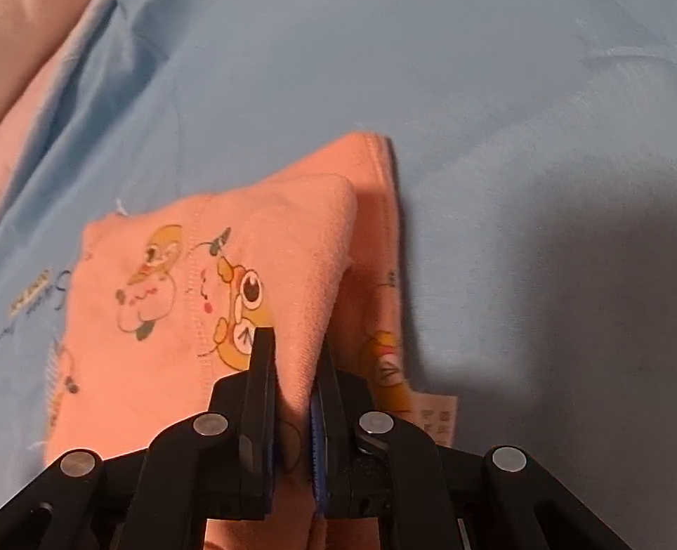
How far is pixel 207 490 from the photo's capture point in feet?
0.23

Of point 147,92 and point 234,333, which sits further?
point 147,92

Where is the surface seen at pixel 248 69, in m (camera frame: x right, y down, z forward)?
(-0.037, -0.088, 0.169)

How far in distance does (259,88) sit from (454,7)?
0.09 metres

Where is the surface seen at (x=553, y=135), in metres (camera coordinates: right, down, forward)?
(0.065, -0.039, 0.113)

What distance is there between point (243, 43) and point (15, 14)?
0.24 metres

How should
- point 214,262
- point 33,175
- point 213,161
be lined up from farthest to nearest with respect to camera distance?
point 33,175 → point 213,161 → point 214,262

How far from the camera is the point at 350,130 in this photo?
14.1 centimetres

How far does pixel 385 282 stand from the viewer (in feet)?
0.42

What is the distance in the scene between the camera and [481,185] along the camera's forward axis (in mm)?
123

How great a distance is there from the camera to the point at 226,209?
149mm

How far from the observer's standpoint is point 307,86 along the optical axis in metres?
0.15

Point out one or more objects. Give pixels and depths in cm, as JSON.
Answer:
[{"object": "pink garment", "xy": [185, 296], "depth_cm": 14.8}]

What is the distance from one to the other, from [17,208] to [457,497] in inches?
13.71

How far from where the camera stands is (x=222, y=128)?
0.17 metres

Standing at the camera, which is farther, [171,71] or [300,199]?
[171,71]

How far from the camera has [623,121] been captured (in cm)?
10.1

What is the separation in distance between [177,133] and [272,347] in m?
0.13
